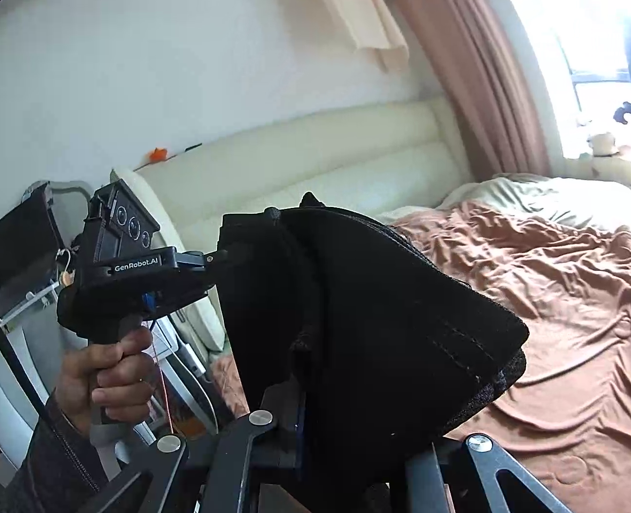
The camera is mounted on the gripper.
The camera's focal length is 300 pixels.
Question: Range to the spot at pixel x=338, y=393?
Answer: Estimated at 9 cm.

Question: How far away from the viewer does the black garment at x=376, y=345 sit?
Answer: About 8 cm.

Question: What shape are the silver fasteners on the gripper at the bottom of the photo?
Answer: They are round, like small discs.

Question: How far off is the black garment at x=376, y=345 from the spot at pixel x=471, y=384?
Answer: I get 3 cm.

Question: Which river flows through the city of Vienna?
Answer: The Danube

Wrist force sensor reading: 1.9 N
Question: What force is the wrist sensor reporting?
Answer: The wrist sensor is reporting a force of 1.9 N.

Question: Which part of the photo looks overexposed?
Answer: The window at the top right is so bright that it's washed out.

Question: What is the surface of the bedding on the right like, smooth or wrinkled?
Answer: Wrinkled and rumpled

